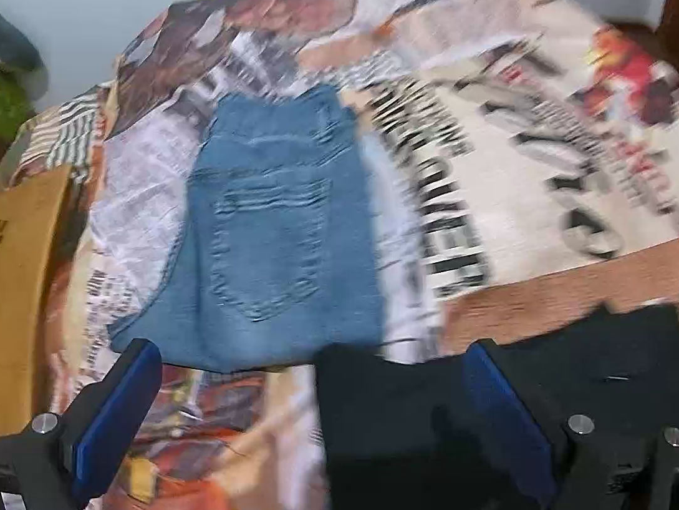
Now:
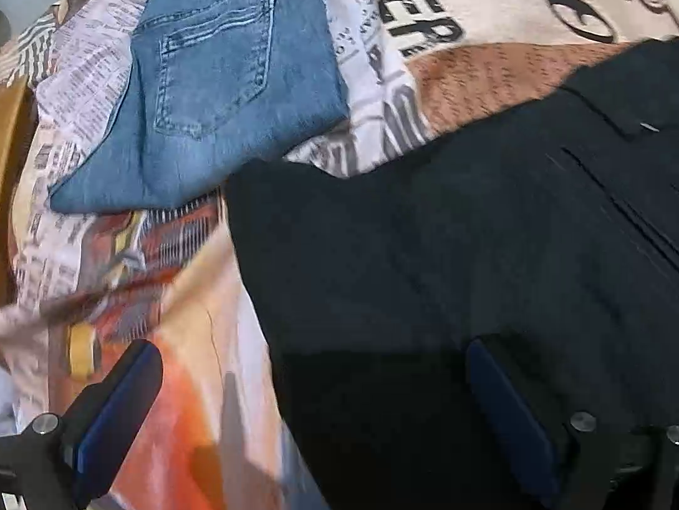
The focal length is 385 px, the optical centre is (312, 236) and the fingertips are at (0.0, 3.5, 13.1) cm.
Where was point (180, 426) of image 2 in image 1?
out of view
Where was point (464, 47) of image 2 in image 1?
[488, 289]
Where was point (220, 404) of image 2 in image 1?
out of view
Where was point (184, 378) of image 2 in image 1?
out of view
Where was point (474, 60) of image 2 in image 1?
[495, 297]
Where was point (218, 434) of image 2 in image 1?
out of view
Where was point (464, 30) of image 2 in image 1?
[491, 270]
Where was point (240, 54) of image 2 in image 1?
[293, 241]
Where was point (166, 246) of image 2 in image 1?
[221, 406]
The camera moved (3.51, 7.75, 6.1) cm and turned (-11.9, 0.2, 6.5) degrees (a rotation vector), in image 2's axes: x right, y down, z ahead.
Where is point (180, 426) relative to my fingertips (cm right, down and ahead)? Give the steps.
In image 1: out of view, so can't triangulate
Estimated depth ≈ 18.2 cm
Right of the camera ≈ -7.2 cm
Down from the camera ≈ 10.3 cm
Offset = (right, down, depth) - fingertips = (-7.2, 10.3, 18.2) - (0.0, 3.5, 13.1) = (-7.2, 6.8, 5.1) cm
If I closed now, would that point be between the fingertips? no
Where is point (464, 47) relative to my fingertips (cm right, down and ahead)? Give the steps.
In image 1: (488, 289)
Lens distortion: too large to triangulate
Estimated depth ≈ 18.7 cm
Right of the camera ≈ 8.6 cm
Down from the camera ≈ -10.7 cm
Offset = (right, down, depth) - fingertips = (8.6, -10.7, 18.7) - (0.0, 3.5, 13.1) = (8.6, -14.2, 5.6) cm
If I closed now, would that point be between the fingertips? no
